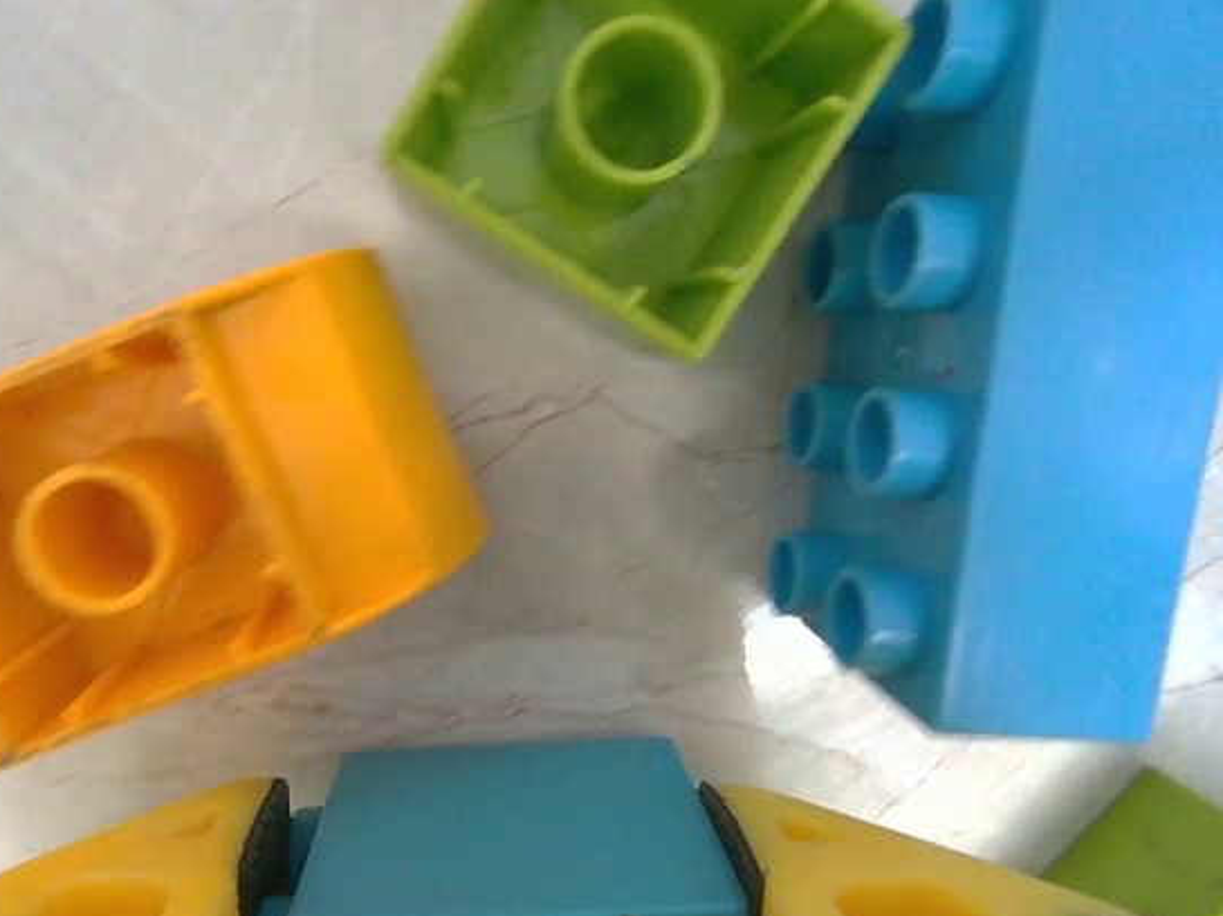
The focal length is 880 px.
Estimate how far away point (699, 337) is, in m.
0.073
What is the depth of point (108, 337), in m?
0.072
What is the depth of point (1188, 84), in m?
0.065
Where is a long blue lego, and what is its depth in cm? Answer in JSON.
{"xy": [1006, 423], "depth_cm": 6.8}
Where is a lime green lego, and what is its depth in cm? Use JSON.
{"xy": [636, 120], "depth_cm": 8.6}
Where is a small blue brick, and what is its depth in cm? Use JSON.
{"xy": [512, 892], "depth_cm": 7.2}
